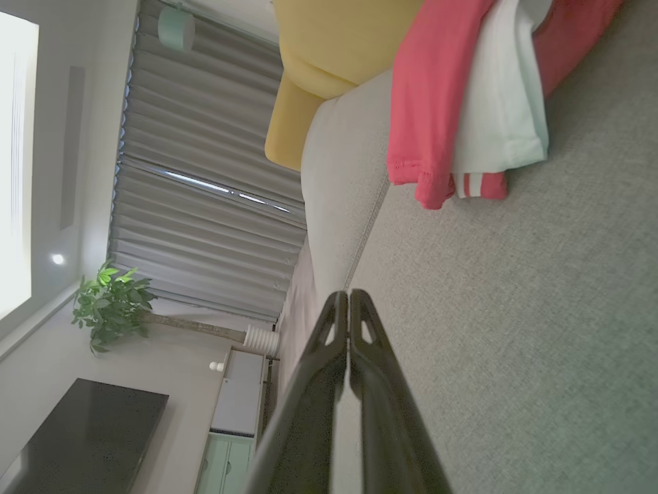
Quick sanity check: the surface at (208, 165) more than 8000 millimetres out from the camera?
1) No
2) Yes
1)
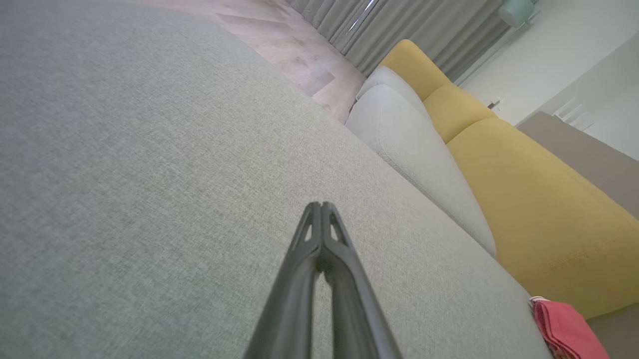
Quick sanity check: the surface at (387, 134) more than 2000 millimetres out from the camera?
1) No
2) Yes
1)
